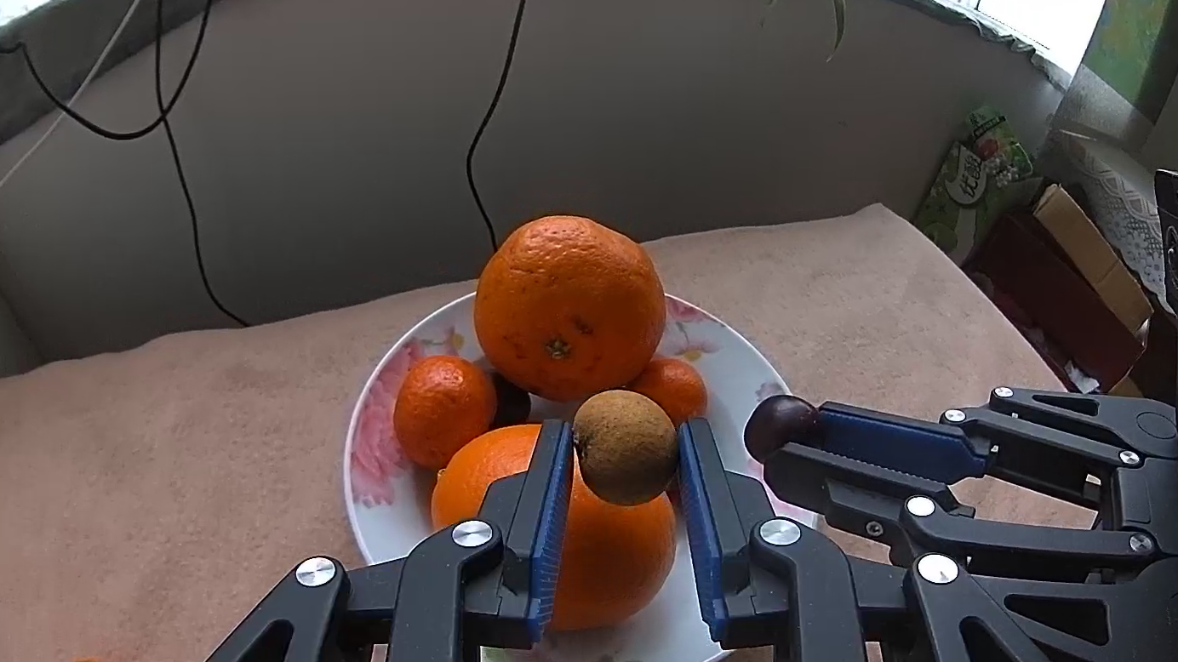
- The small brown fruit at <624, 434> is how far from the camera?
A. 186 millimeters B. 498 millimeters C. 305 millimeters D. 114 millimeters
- D
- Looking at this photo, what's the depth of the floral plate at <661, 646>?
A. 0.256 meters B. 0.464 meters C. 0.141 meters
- C
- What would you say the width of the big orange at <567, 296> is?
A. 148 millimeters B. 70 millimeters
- B
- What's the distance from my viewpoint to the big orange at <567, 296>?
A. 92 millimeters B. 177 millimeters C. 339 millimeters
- B
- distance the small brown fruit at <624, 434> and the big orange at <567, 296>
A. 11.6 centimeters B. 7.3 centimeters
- B
